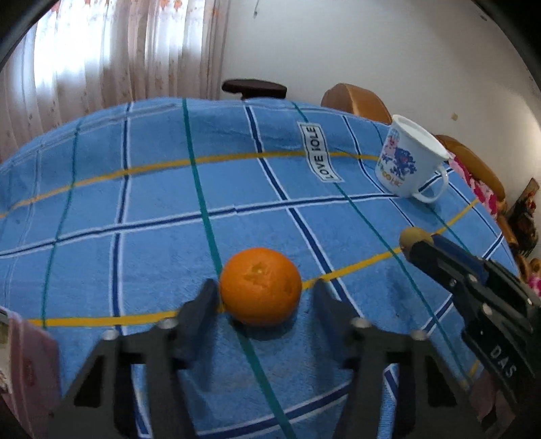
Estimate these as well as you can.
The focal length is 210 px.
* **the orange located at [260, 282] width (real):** 4.4 centimeters
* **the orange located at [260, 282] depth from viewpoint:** 9.9 centimeters
